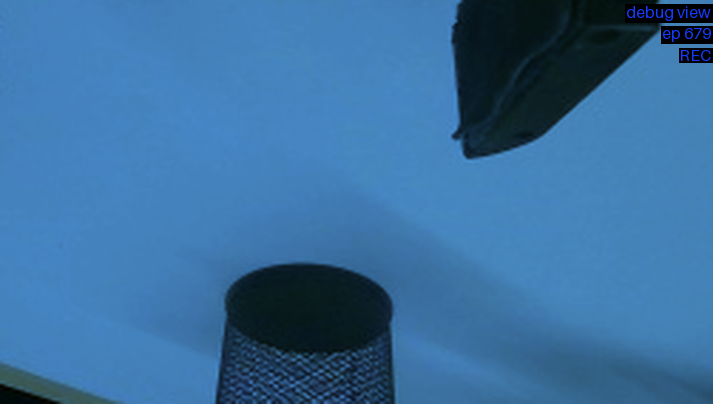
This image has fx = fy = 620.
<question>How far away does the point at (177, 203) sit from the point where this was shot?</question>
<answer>25 centimeters</answer>
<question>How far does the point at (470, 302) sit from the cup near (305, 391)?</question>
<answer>10 centimeters</answer>
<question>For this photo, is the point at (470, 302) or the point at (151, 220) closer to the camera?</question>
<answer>the point at (151, 220)</answer>
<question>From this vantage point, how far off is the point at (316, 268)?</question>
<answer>28 centimeters</answer>
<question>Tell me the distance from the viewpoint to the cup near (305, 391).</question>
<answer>25 centimeters</answer>
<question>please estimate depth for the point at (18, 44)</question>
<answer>18 centimeters</answer>
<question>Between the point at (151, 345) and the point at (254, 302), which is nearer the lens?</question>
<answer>the point at (254, 302)</answer>
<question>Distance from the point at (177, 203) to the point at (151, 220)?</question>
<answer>2 centimeters</answer>
